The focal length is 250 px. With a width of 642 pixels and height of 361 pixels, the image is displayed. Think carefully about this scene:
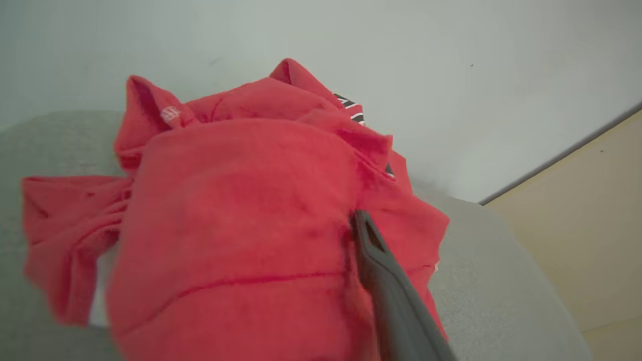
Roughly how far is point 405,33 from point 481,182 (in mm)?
617

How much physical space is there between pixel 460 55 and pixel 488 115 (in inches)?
7.63

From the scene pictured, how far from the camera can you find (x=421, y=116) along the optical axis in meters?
0.45

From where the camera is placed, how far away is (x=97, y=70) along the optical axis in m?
0.26

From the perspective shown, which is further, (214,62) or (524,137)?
(524,137)

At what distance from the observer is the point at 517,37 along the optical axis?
35.1 cm

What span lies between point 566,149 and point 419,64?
0.71 m

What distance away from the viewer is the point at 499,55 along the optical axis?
37.2 cm

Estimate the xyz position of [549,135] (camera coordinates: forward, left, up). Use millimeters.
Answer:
(616, -612, 174)

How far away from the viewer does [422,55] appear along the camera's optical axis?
1.136 feet

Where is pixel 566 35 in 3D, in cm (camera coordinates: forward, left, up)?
(36.4, -40.4, 26.9)

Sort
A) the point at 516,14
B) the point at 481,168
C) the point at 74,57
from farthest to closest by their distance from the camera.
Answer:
1. the point at 481,168
2. the point at 516,14
3. the point at 74,57

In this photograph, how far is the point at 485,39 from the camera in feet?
1.13

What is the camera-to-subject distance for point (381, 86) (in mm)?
375

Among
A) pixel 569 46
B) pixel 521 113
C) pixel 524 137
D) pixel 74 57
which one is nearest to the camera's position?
pixel 74 57

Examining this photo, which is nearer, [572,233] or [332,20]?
[332,20]

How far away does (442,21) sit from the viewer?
31.0 centimetres

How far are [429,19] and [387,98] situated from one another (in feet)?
0.39

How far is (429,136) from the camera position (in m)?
0.50

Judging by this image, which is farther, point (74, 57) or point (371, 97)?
point (371, 97)

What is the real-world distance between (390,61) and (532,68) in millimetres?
287

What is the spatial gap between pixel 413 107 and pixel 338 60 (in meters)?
0.17

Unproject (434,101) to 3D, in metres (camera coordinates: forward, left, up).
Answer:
(0.425, -0.205, 0.176)
